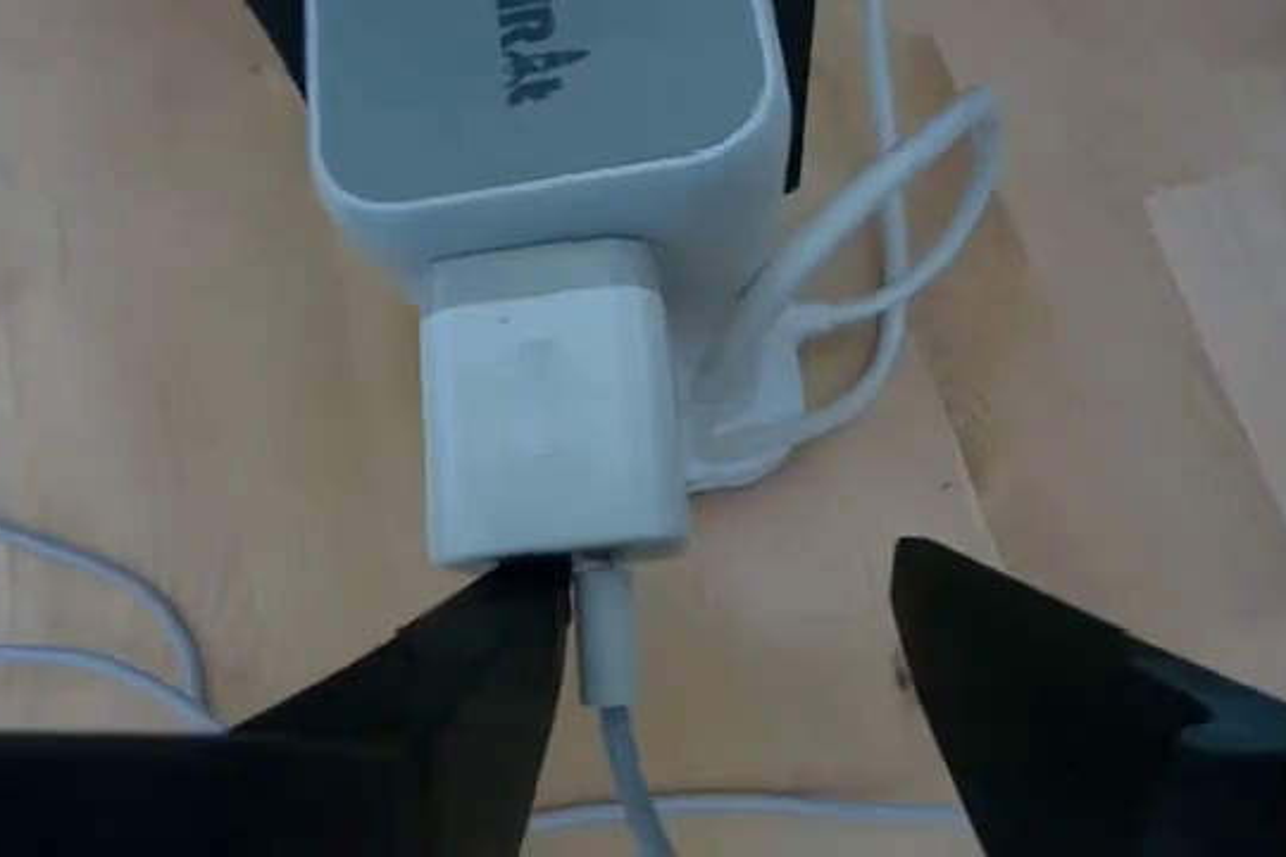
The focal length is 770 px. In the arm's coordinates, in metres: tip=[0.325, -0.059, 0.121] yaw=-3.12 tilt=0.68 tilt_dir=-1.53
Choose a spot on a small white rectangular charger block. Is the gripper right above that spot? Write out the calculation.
Small white rectangular charger block: at (548, 429)
Where the gripper would land: (698, 637)
Offset right in the picture ~ -0.022 m
Offset up in the picture ~ 0.012 m
Picture right, in the arm's axes = (cos(yaw), sin(yaw)) = (cos(-3.12), sin(-3.12)) = (-1.000, -0.022)
Picture up, in the arm's axes = (-sin(yaw), cos(yaw)) = (0.022, -1.000)
Move = offset right * picture right + offset up * picture up = -0.022 * (-1.000, -0.022) + 0.012 * (0.022, -1.000) = (0.022, -0.012) m
Goal = tip + move = (0.325, -0.059) + (0.022, -0.012) = (0.347, -0.071) m
Distance to move = sqrt(0.022**2 + (-0.012)**2) = 0.025 m
Lined up (within 0.02 m)? 0.025 >= 0.02, so no
